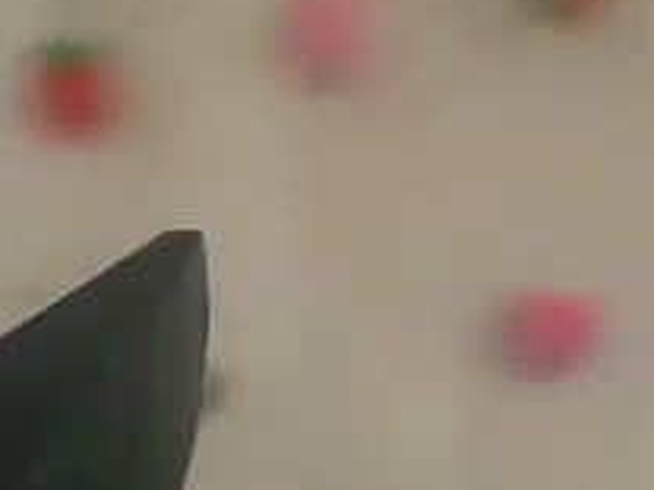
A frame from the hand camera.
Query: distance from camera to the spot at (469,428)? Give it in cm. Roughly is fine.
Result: Roughly 31 centimetres.
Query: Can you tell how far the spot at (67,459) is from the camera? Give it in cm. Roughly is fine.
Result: Maybe 8 centimetres.
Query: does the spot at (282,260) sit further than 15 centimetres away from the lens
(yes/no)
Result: yes
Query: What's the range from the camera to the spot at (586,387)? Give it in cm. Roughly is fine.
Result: Roughly 32 centimetres.
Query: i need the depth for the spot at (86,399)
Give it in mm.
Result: Depth: 81 millimetres.
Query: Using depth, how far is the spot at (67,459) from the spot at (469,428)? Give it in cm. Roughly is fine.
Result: Roughly 25 centimetres in a straight line.
